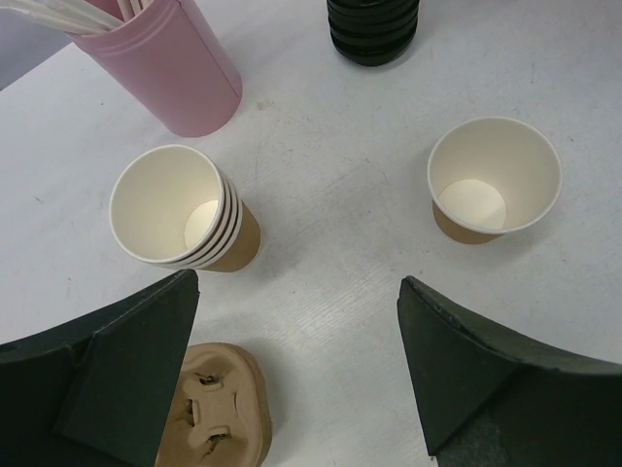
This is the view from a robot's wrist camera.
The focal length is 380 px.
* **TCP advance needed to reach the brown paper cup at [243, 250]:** 0.122 m.
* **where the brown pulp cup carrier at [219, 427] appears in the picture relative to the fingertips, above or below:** Below.
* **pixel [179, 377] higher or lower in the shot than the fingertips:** Lower.
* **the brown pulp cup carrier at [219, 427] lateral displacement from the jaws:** Left by 0.071 m.
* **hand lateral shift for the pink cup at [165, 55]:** Left by 0.119 m.
